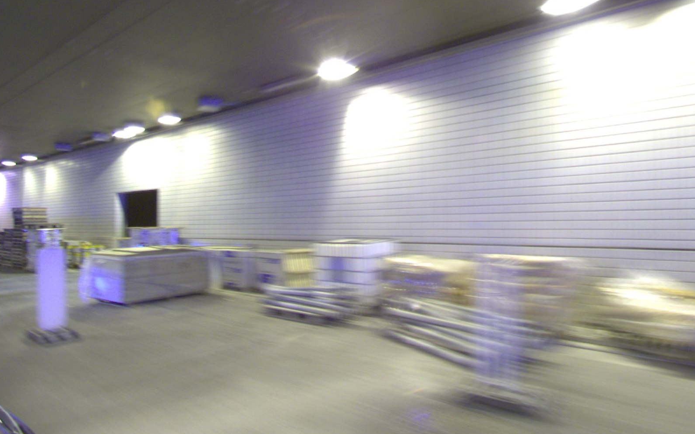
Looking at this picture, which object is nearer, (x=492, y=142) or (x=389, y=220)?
(x=492, y=142)

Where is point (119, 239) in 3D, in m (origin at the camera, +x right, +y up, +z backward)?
(-6.70, -0.65, -13.23)

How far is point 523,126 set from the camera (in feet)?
21.3

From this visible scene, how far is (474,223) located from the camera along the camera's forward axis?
7036 mm

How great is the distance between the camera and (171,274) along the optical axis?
8.62 meters

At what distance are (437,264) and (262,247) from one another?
5.22m

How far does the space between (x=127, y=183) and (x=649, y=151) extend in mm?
14935

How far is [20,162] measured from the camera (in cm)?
2040

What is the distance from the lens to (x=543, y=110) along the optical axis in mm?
6323

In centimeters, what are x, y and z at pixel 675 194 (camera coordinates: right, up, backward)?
(409, 27, -526)

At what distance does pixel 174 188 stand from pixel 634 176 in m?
11.8

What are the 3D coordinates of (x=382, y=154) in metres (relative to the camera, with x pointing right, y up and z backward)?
(0.68, 1.16, -8.29)

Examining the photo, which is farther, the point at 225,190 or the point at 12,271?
the point at 12,271

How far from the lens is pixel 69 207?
59.9 ft

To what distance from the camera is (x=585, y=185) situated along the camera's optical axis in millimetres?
5930

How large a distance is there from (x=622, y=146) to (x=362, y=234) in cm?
461

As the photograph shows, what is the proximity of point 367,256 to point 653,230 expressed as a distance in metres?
3.94

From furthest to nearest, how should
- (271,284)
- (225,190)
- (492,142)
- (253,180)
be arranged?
(225,190)
(253,180)
(271,284)
(492,142)

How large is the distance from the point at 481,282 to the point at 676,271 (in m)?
2.32

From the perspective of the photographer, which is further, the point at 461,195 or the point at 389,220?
the point at 389,220

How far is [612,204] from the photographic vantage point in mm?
5712

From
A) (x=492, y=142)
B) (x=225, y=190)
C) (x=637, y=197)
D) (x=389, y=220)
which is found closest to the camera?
(x=637, y=197)

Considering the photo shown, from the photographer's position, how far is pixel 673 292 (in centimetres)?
475
